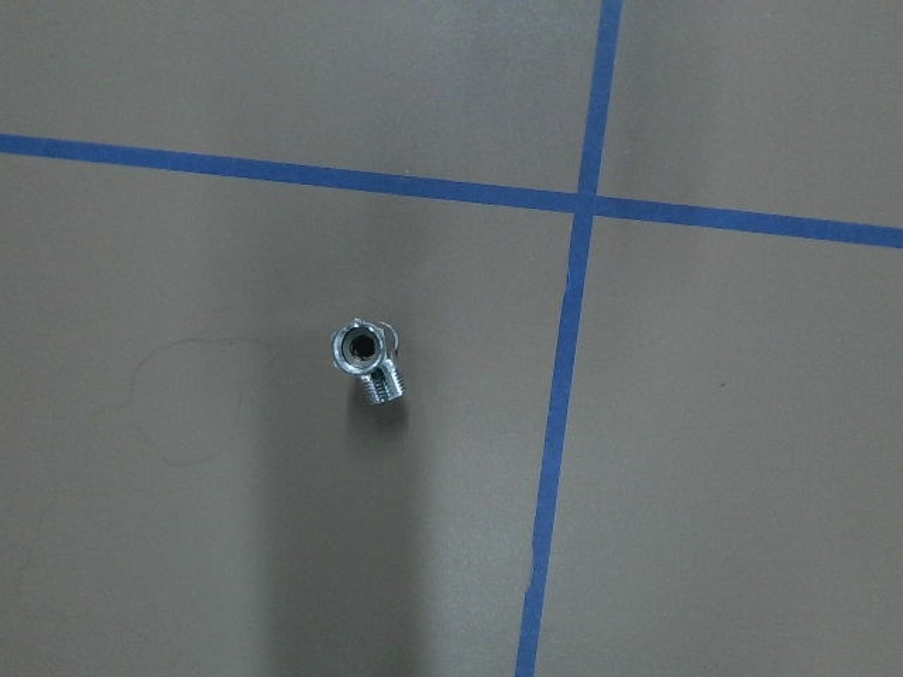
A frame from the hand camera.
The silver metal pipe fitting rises 60mm from the table.
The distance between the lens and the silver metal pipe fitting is 298mm.
